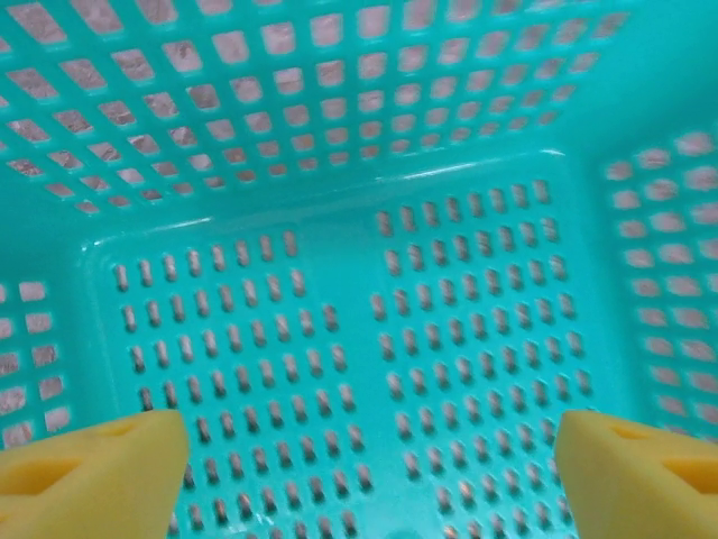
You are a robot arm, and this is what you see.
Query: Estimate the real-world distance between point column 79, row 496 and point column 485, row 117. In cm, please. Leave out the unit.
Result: 17.3
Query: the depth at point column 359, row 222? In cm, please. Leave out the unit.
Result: 19.4
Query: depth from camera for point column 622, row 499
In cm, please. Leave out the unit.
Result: 7.1
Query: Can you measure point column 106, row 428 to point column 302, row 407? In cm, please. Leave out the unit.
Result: 11.6
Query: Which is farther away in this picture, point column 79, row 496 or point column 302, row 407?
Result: point column 302, row 407
